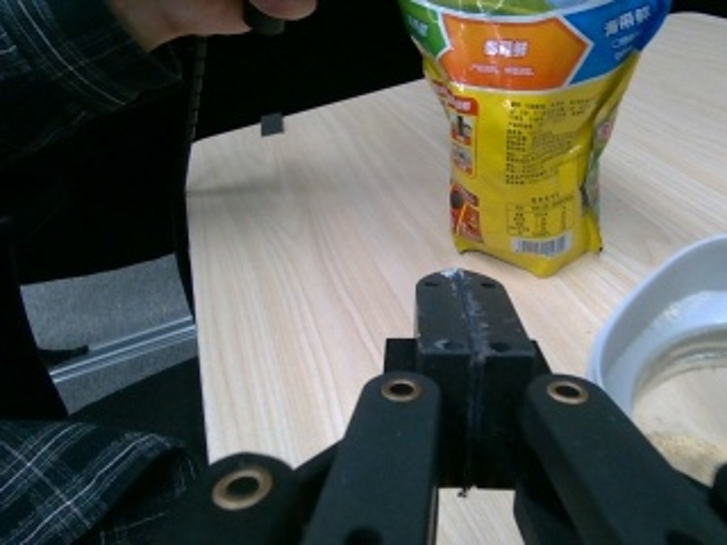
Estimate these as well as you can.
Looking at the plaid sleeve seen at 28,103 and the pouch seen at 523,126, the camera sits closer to the pouch.
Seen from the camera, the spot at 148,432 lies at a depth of 32 cm.
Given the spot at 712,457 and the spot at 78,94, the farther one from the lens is the spot at 78,94.
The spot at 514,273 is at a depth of 26 cm.
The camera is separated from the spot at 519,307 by 24 cm.
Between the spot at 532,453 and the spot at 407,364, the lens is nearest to the spot at 532,453.
